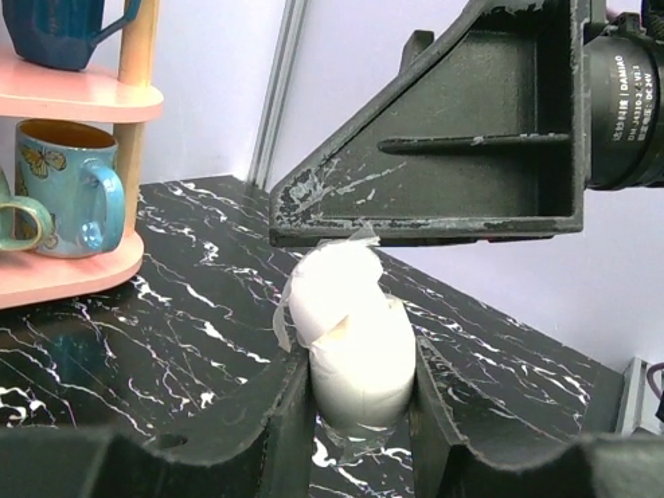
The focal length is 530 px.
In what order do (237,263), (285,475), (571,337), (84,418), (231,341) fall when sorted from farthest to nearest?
1. (571,337)
2. (237,263)
3. (231,341)
4. (84,418)
5. (285,475)

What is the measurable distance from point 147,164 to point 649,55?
0.77m

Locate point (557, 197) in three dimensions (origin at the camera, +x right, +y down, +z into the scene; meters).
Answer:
(0.060, -0.014, 0.136)

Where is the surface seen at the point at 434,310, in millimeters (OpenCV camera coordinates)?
(142, 85, 710)

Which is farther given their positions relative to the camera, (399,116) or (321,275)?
(399,116)

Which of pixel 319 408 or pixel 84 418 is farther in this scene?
pixel 84 418

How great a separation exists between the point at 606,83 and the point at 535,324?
2.268 ft

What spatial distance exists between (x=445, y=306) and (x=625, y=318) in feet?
0.89

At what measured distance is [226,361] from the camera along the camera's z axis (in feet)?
1.63

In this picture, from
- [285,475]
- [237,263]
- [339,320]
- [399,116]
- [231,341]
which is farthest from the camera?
[237,263]

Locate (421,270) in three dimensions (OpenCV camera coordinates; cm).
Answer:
(14.4, 3.5, 83.6)

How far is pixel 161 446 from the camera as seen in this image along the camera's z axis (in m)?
0.07

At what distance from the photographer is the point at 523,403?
55.8 cm

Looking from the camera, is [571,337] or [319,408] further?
[571,337]

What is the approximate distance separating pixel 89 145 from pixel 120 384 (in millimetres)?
253

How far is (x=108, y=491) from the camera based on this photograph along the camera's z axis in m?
0.03

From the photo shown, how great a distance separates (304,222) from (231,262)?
55.8 cm

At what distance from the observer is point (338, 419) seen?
0.11 metres

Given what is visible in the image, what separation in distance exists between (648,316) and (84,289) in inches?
28.43

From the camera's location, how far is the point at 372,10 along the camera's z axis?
2.799ft

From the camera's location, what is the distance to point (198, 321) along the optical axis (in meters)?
0.55

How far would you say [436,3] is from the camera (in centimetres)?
79.5

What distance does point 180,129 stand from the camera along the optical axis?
862 millimetres
